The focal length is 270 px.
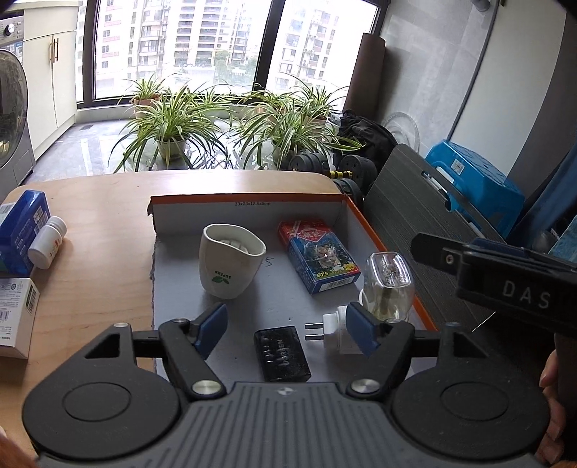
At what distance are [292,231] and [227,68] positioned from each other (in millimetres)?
1684

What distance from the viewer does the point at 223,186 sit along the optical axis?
1.230 feet

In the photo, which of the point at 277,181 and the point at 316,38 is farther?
the point at 316,38

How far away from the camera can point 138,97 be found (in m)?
1.174

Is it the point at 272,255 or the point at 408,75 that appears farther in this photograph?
the point at 408,75

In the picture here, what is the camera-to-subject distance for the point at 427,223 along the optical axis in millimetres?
695

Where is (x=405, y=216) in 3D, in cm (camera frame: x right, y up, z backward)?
(36.2, 9.5, -77.2)

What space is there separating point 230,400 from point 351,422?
28 mm

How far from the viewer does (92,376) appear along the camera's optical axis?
0.054 metres

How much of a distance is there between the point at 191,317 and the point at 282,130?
0.987 metres

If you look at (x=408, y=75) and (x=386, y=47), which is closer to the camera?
(x=408, y=75)

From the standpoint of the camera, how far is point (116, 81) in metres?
1.281

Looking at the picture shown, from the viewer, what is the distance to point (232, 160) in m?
1.114

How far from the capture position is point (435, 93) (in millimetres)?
1080

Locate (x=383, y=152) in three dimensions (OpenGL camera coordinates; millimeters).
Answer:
(466, 458, -1197)

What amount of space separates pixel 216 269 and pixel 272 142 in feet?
3.200

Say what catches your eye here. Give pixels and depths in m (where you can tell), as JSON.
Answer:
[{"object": "white carton", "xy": [14, 317]}, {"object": "blue-and-red card box", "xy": [319, 257], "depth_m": 0.279}, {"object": "blue box", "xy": [22, 223]}, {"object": "white plug", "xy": [388, 288], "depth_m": 0.171}, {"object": "white cup", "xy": [231, 266], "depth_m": 0.213}, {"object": "small black box", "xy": [283, 355], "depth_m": 0.194}]

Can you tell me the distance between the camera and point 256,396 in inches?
2.25
